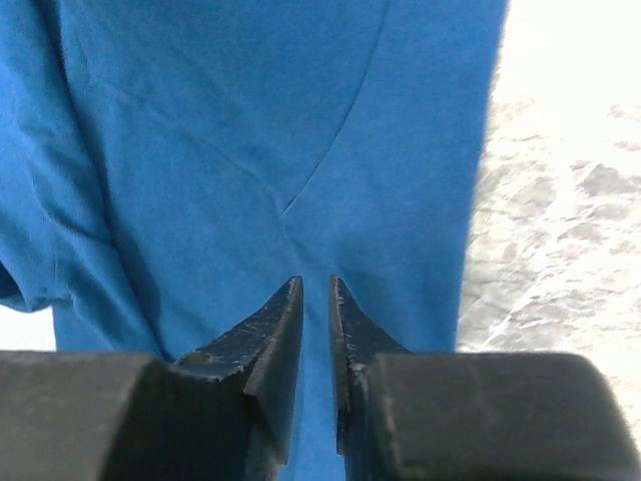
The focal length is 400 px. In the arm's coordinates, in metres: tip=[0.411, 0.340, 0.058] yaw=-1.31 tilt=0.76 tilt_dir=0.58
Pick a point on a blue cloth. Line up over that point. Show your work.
Blue cloth: pixel (203, 150)
Where the gripper would land: (336, 268)
Offset right in the image ~ -0.069 m
Offset up in the image ~ 0.054 m
Image right, in the arm's axes = (cos(yaw), sin(yaw)) = (cos(-1.31), sin(-1.31)) = (0.258, -0.966)
Image up, in the arm's axes = (-sin(yaw), cos(yaw)) = (0.966, 0.258)
Move = offset right * image right + offset up * image up = -0.069 * (0.258, -0.966) + 0.054 * (0.966, 0.258) = (0.034, 0.081) m
Goal = tip + move = (0.411, 0.340) + (0.034, 0.081) = (0.445, 0.421) m
Distance to move = sqrt(0.034**2 + 0.081**2) = 0.088 m
Lined up before the move (within 0.02 m)? 0.088 >= 0.02, so no
